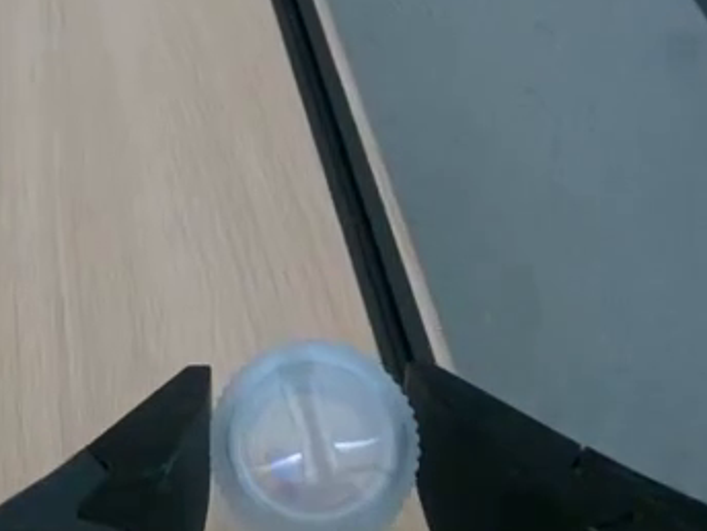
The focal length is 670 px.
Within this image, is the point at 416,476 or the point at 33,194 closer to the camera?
the point at 416,476

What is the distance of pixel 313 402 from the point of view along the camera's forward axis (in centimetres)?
9.5

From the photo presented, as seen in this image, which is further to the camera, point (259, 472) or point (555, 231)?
point (555, 231)

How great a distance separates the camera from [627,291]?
3.407 feet

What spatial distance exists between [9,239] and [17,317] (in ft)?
0.08

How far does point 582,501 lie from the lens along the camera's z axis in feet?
0.22

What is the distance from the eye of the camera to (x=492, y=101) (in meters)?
1.15

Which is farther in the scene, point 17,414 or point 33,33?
point 33,33

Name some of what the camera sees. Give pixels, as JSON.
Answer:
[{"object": "small clear bottle", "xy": [313, 453]}]

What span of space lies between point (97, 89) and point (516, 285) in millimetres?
871

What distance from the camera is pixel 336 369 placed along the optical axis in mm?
97

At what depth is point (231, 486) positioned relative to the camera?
93 mm

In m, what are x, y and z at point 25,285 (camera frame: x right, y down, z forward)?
(-0.091, 0.005, 0.173)

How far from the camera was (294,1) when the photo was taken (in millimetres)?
247

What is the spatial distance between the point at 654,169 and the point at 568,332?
0.33 m

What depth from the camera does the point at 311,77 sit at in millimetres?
232

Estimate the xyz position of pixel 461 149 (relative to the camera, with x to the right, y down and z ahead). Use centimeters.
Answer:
(16.4, -18.4, 110.0)

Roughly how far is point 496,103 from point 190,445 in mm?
1135
